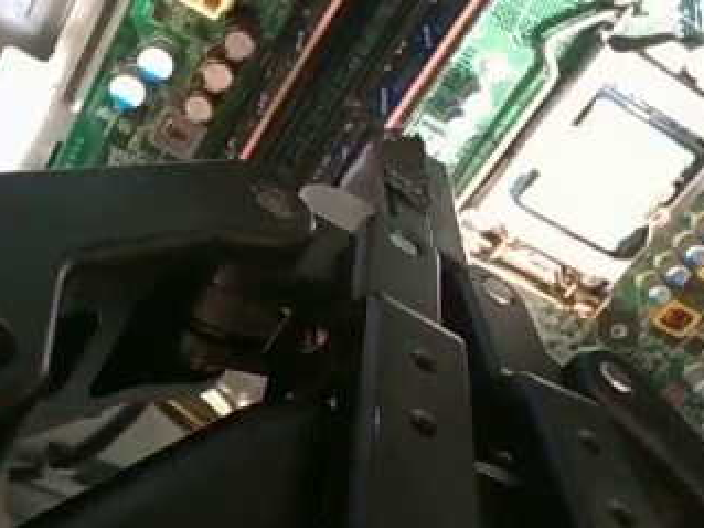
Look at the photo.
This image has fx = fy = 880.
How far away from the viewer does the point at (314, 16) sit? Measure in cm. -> Around 17.2 cm.
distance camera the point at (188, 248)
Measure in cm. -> Around 9.6 cm.
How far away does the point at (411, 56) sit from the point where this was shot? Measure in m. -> Around 0.175 m.
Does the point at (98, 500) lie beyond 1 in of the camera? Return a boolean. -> True
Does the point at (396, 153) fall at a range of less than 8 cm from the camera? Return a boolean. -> False
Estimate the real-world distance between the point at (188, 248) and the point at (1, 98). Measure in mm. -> Around 140 mm.
